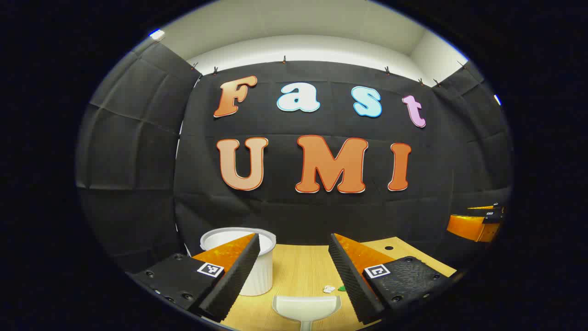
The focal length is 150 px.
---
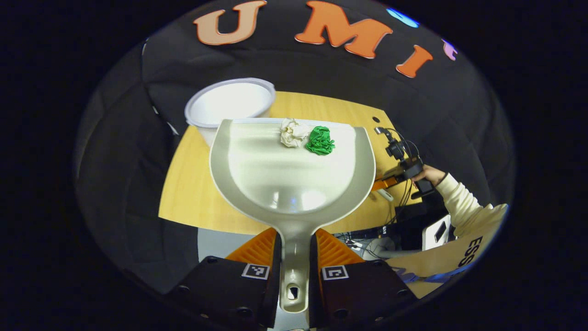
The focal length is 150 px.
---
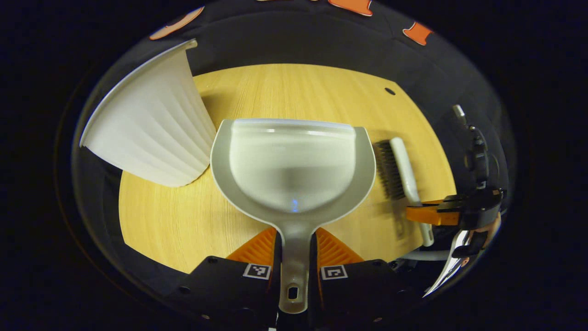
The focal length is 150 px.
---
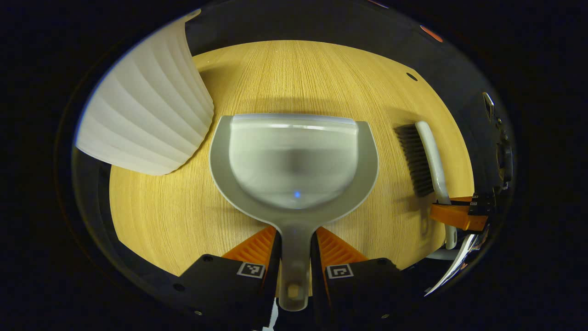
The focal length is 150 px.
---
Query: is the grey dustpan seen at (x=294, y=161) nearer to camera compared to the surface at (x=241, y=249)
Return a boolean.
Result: False
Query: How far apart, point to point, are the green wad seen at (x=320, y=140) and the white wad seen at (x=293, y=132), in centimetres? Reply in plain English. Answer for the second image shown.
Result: 4 centimetres
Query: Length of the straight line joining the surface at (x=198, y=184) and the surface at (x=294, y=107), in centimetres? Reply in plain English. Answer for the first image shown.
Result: It comes to 55 centimetres.
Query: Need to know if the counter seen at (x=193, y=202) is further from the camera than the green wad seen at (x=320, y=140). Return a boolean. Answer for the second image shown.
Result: True
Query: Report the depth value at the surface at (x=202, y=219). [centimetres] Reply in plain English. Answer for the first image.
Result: It's roughly 54 centimetres from the lens.
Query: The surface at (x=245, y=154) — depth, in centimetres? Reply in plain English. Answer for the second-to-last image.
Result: 17 centimetres.
